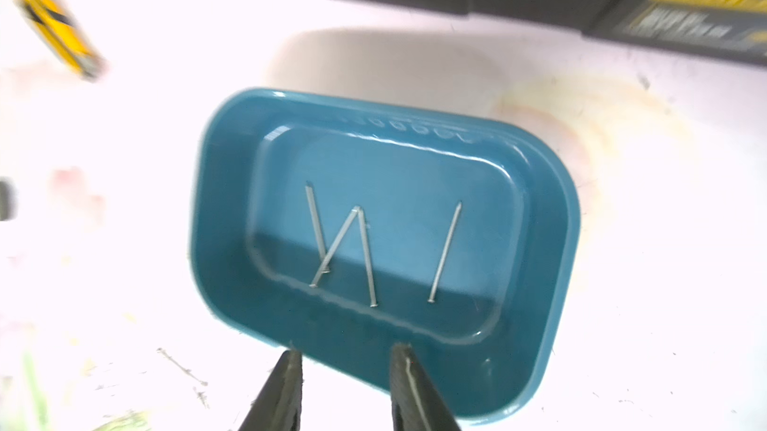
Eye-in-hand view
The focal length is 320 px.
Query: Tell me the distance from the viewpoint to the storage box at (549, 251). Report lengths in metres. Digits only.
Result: 0.175
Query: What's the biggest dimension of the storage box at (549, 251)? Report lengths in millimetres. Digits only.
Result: 245
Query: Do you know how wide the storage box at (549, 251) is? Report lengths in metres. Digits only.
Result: 0.163
